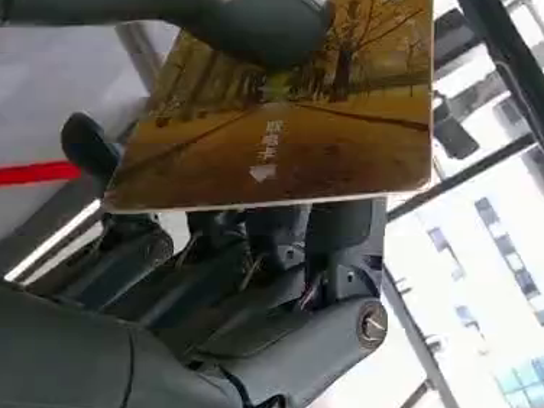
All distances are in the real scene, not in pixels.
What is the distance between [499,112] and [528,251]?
803mm

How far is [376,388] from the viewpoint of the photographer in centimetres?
332.1

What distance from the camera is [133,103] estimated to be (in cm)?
320.4

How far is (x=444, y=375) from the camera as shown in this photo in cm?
375.0

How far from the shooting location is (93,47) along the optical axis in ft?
8.218

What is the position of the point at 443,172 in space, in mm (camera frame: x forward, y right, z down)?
(3583, 1004, -181)

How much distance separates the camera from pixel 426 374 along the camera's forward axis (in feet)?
12.105

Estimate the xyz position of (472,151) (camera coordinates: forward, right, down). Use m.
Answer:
(3.480, 1.144, -0.301)

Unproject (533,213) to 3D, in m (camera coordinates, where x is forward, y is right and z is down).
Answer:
(3.398, 1.467, 0.054)

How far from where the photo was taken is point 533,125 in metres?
3.065

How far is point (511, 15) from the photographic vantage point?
10.499 feet

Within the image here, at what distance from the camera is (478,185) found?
11.568 ft

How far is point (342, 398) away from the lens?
10.113ft
